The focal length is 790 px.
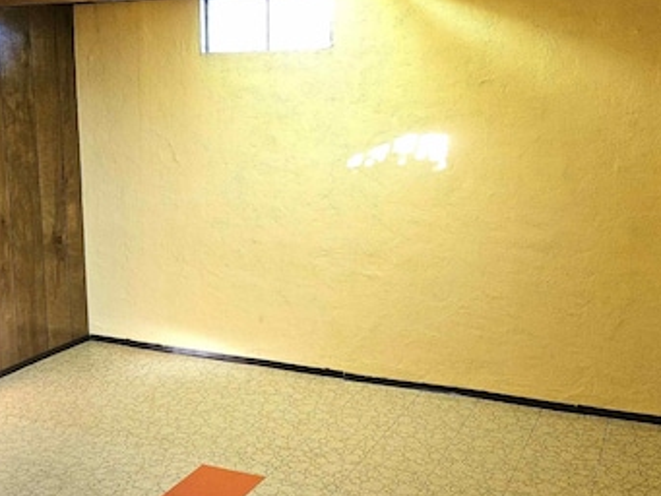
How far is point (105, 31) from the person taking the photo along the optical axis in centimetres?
501

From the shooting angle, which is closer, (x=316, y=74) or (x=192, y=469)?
(x=192, y=469)

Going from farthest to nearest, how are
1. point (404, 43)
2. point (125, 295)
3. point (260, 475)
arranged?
point (125, 295), point (404, 43), point (260, 475)

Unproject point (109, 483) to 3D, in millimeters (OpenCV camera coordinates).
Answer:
(-971, 1037, 3372)

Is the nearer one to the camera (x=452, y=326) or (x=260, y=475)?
(x=260, y=475)

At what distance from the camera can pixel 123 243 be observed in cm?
526

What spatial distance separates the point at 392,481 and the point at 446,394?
3.81 ft

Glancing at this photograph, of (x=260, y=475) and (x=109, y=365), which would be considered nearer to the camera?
(x=260, y=475)

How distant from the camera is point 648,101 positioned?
3979mm

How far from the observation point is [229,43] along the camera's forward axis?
479 centimetres

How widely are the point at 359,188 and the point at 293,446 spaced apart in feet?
5.07

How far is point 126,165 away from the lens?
16.8 ft

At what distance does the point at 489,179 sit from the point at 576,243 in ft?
1.79

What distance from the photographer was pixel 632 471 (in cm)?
367

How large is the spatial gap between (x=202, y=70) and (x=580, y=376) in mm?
2789

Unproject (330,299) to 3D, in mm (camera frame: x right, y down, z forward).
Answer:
(-8, 310, 4776)

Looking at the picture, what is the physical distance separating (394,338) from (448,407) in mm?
520

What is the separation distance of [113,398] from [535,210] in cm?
253

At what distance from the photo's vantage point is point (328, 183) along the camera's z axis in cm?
465

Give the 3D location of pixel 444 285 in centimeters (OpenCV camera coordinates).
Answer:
(63, 21, 451)

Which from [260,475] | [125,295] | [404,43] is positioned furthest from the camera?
[125,295]

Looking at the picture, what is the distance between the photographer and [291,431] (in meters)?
4.02

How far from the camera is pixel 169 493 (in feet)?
10.9
